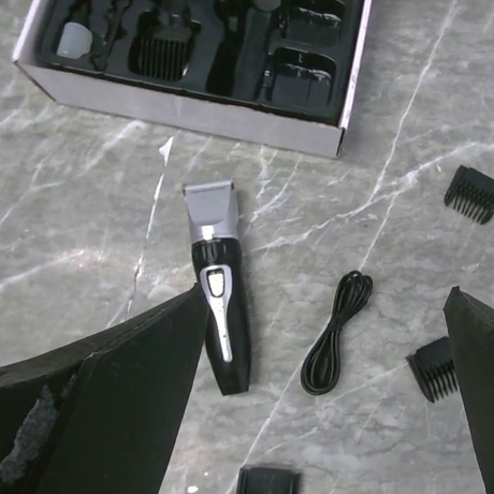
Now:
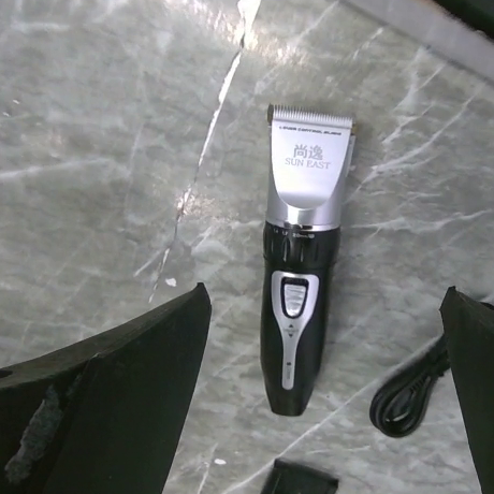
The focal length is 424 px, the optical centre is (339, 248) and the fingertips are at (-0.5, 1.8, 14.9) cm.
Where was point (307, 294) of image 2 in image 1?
[225, 278]
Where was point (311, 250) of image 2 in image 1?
[221, 249]
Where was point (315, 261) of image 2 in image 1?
[225, 256]
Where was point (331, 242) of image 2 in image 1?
[233, 245]
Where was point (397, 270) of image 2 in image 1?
[289, 271]
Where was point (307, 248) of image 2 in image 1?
[218, 248]
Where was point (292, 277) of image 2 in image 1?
[212, 269]
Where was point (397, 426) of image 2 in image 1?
[323, 382]
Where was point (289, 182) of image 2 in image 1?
[199, 215]
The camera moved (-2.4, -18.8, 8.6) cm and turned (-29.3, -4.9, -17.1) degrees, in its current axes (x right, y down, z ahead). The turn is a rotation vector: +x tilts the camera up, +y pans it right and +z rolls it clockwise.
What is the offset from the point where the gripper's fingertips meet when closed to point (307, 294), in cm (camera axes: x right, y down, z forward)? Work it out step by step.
In image 1: (225, 278)
Lens distortion: small
With the camera's turn undone = (225, 278) rotated by (29.3, 4.9, 17.1) degrees = (283, 18)
Shift in y = 18 − 294 = -276 px
Pixels from centre = 18 − 248 = -230 px
Depth = (focal length × move down − pixels from centre × move ahead) ÷ shift = (424 × (-18.8) − (-230) × 8.6) ÷ (-276) = (-7971.2 − (-1978)) ÷ (-276) = -5993.2 ÷ (-276) = 21.7 cm
Right of the camera = (x − centre x) × depth ÷ focal length = (307 − 339) × 21.7 ÷ 424 = -1.6 cm
Down from the camera = (y − centre y) × depth ÷ focal length = (294 − 248) × 21.7 ÷ 424 = 2.4 cm
Offset = (right, down, depth) − fingertips = (-1.6, 2.4, 21.7) − (-0.5, 1.8, 14.9) = (-1.1, 0.6, 6.8) cm
Between the fingers? no
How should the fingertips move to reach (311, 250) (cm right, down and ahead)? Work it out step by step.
In image 1: (221, 249)
Lens distortion: small
With the camera's turn undone = (221, 249) rotated by (29.3, 4.9, 17.1) degrees = (285, -20)
Shift in y = -20 − 250 = -270 px
Pixels from centre = -20 − 248 = -268 px
Depth = (focal length × move down − pixels from centre × move ahead) ÷ shift = (424 × (-18.8) − (-268) × 8.6) ÷ (-270) = (-7971.2 − (-2304.8)) ÷ (-270) = -5666.4 ÷ (-270) = 21.0 cm
Right of the camera = (x − centre x) × depth ÷ focal length = (311 − 339) × 21.0 ÷ 424 = -1.4 cm
Down from the camera = (y − centre y) × depth ÷ focal length = (250 − 248) × 21.0 ÷ 424 = 0.1 cm
Offset = (right, down, depth) − fingertips = (-1.4, 0.1, 21.0) − (-0.5, 1.8, 14.9) = (-0.9, -1.7, 6.1) cm
Between the fingers? no
